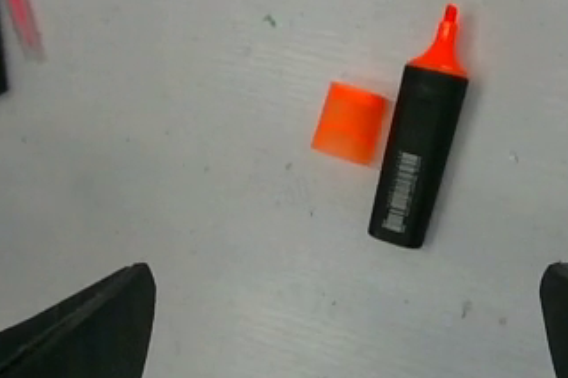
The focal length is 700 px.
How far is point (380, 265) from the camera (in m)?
0.30
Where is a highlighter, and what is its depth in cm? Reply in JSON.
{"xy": [435, 80], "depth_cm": 28.0}
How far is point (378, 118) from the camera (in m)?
0.30
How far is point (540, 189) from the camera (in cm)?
28.0
